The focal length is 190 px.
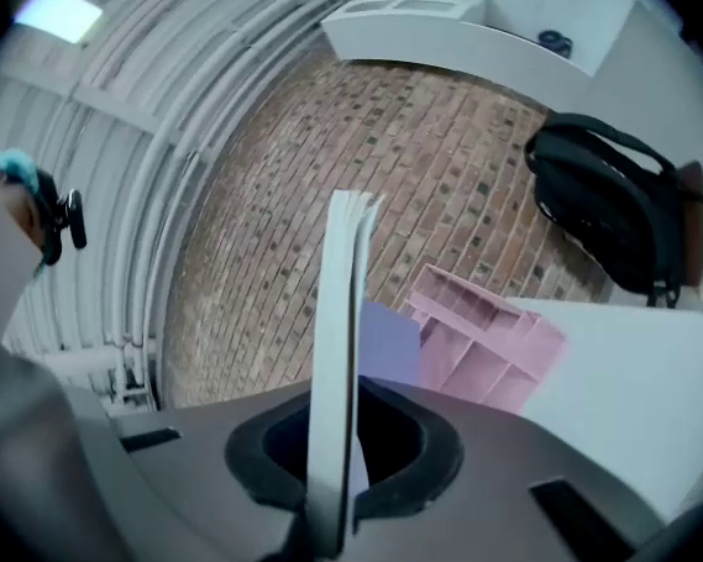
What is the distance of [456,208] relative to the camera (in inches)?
21.88

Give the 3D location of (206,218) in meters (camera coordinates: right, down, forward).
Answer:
(-0.920, -0.405, 0.983)

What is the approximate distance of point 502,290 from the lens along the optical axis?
0.502 meters

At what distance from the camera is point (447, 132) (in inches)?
22.16

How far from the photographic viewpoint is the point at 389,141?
2.075 feet

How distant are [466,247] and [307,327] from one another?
642 millimetres

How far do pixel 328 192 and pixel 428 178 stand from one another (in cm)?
38.4

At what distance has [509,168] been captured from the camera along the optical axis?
49.0 centimetres

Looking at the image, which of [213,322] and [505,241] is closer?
[505,241]

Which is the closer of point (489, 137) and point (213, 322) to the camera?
point (489, 137)

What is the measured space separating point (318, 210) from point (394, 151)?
1.248 feet

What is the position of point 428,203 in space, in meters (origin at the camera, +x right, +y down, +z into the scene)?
(0.262, -0.267, 0.587)

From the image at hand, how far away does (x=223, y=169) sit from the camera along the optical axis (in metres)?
0.968

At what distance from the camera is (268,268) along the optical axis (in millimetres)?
785

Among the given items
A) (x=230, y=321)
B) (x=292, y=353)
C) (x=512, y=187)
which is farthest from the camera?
(x=230, y=321)

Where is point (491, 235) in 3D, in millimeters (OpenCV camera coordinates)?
(453, -150, 517)

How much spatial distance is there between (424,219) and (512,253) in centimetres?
31.4

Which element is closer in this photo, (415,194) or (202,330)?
(415,194)

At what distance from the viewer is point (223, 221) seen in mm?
917

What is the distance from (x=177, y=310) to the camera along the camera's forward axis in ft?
3.564

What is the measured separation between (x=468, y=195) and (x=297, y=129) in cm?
86.6

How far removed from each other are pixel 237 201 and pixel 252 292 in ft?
1.686

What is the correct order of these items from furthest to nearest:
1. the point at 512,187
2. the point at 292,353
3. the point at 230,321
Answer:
1. the point at 230,321
2. the point at 292,353
3. the point at 512,187
